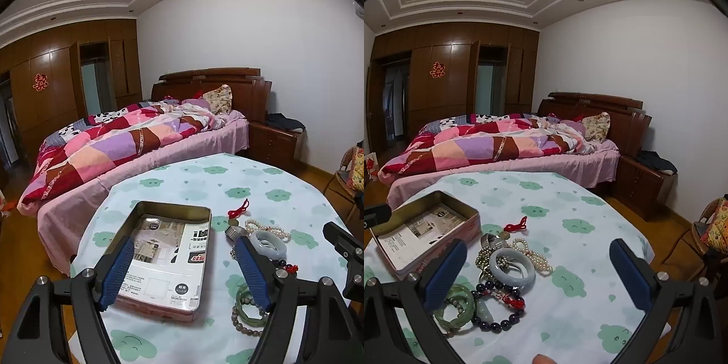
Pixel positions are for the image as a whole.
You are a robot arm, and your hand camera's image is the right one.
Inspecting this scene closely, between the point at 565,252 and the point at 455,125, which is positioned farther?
the point at 455,125

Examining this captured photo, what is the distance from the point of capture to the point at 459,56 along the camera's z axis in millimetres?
2309

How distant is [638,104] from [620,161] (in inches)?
26.67

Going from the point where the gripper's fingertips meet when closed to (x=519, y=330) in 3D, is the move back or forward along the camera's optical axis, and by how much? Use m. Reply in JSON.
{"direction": "forward", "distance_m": 0.025}

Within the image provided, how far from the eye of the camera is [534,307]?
18.9 centimetres

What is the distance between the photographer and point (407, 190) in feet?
2.382

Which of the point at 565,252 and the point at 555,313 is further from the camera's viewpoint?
the point at 565,252

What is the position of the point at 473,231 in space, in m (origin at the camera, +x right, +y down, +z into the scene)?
(-0.137, 0.093, 0.294)

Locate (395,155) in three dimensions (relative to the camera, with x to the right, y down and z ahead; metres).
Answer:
(-3.045, -0.604, 2.451)

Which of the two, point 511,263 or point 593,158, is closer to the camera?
point 511,263

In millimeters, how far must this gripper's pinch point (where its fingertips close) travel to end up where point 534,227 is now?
232

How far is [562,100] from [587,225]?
2.605 metres

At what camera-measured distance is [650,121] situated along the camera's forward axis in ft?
4.763

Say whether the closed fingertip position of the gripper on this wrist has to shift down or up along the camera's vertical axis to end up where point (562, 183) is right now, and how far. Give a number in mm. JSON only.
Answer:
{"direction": "up", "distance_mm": 38}

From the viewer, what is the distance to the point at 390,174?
2.298 feet

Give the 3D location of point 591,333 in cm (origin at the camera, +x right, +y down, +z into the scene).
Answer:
(6.2, 19.1, 15.0)

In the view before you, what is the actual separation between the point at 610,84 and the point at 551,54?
5.454 ft

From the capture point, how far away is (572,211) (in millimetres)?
414

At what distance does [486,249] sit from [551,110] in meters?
2.740

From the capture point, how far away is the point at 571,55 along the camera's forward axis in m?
2.306

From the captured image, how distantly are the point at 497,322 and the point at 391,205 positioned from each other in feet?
3.167

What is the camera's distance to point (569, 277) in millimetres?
242

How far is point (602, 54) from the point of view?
182.9 cm

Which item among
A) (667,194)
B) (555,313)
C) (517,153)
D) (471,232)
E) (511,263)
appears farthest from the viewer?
(667,194)

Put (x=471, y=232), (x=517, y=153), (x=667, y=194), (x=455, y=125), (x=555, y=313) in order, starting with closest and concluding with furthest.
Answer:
(x=555, y=313) → (x=471, y=232) → (x=517, y=153) → (x=667, y=194) → (x=455, y=125)

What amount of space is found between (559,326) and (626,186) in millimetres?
1602

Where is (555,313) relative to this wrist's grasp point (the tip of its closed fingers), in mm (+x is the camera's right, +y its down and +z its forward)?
(21, 131, 54)
